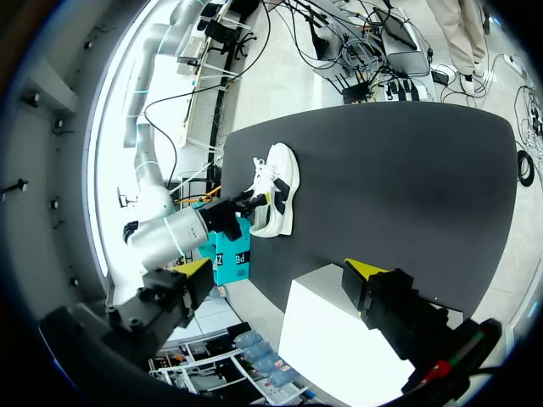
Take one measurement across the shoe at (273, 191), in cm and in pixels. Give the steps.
Real size ≈ 28.1 cm
Opposite edges: (267, 238), (280, 144)
Apparent size = √((280 - 267)² + (238 - 144)²) = 95 px
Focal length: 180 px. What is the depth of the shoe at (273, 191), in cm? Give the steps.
Depth = focal length × real size / apparent size = 180 × 28.1 / 95 = 53.2 cm
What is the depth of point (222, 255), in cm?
67.3
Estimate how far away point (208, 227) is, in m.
0.39
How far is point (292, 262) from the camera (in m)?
0.55
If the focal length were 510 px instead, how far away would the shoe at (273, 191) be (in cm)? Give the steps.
Depth = focal length × real size / apparent size = 510 × 28.1 / 95 = 150.9 cm
